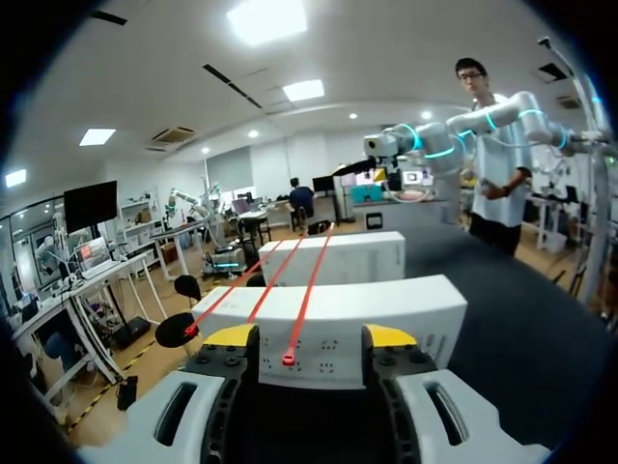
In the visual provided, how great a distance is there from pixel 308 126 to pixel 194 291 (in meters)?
4.373

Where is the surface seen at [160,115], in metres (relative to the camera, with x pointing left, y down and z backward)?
(2.317, -1.875, -2.007)

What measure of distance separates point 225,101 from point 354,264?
3.361m

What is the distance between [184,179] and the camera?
4.548 metres

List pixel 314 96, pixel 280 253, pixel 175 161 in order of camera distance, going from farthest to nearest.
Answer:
pixel 175 161, pixel 314 96, pixel 280 253

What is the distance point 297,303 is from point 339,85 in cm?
353.9

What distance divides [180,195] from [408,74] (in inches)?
147.68

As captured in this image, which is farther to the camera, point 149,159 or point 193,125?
point 149,159

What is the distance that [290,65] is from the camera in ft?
6.104

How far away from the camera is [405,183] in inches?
185.77

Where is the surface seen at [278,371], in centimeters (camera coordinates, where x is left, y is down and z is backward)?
(3.9, 14.5, -18.9)

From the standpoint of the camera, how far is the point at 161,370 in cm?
93.6

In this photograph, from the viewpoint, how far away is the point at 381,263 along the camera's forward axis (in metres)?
0.362

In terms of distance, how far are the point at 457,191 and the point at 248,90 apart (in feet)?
10.518

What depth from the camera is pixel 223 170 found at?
496.1 cm

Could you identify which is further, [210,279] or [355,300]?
[210,279]

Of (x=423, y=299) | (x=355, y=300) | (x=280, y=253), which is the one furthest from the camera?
(x=280, y=253)

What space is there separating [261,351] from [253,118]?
4.277 metres

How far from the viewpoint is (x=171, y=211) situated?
2286mm

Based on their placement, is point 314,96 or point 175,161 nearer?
point 314,96

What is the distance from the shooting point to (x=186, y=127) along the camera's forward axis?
2.818 metres

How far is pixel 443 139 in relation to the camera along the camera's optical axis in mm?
468

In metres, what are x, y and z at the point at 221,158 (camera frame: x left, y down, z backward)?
(2.505, -2.210, -4.855)
